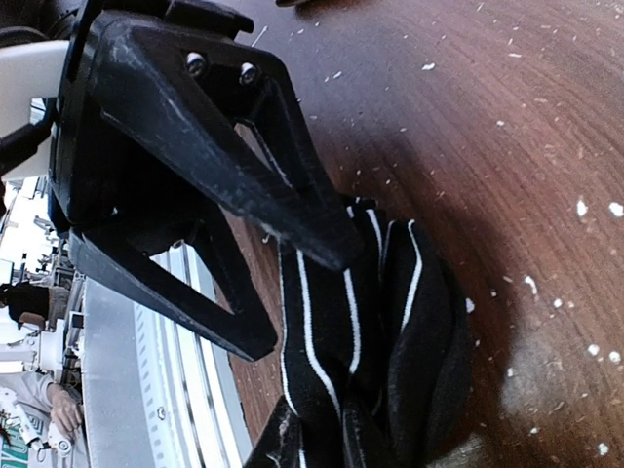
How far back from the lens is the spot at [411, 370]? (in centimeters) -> Relative to the camera, the spot at [411, 370] sits at a depth of 7.5 cm.
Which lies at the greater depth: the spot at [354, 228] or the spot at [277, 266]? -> From the camera's viewpoint, the farther of the spot at [354, 228] and the spot at [277, 266] is the spot at [277, 266].
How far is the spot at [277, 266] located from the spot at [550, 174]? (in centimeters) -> distance from the spot at [277, 266] to the spot at [550, 174] is roughly 11.1 cm
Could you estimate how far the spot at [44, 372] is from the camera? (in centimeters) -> In camera coordinates, the spot at [44, 372] has a depth of 60.4 cm.
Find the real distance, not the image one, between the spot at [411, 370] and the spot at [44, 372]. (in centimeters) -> The estimated distance from the spot at [44, 372] to the spot at [411, 370] is 96.5 cm.
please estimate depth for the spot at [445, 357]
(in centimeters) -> The picture puts the spot at [445, 357] at a depth of 7.9 cm.
